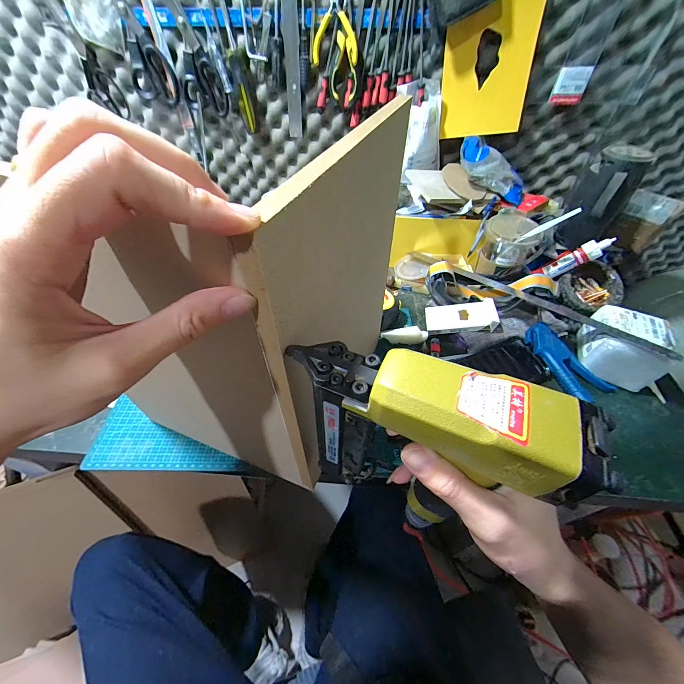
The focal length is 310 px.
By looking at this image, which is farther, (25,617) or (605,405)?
(25,617)

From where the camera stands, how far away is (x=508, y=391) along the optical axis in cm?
13.7

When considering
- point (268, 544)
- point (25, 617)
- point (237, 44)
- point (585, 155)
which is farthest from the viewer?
point (268, 544)

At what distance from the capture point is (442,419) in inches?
5.27

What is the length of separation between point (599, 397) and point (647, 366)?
0.232 feet

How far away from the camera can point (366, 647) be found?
440 millimetres

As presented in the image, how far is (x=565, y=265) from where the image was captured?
545 millimetres

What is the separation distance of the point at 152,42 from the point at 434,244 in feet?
2.028

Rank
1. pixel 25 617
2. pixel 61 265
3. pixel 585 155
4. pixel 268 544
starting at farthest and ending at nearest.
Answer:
pixel 268 544 → pixel 25 617 → pixel 585 155 → pixel 61 265

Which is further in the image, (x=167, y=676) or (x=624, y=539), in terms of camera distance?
(x=624, y=539)

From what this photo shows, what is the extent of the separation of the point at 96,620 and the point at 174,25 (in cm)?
92.3

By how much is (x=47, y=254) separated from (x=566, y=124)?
2.635 ft

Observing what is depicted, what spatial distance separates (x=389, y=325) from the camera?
526 millimetres

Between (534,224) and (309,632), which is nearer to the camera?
(534,224)

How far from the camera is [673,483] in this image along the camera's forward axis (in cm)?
38.8

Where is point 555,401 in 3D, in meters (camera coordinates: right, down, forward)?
(0.095, 0.026, 0.136)

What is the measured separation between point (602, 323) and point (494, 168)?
31.9cm

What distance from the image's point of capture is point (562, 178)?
641 mm

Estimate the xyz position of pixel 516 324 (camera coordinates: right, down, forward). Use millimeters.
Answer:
(312, -31, 547)

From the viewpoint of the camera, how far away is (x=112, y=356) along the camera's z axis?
11.4 cm

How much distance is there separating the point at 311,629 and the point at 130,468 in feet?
2.167

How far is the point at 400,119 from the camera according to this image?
0.301 m

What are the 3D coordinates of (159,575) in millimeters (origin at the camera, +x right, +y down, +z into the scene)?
(-281, 360, 472)
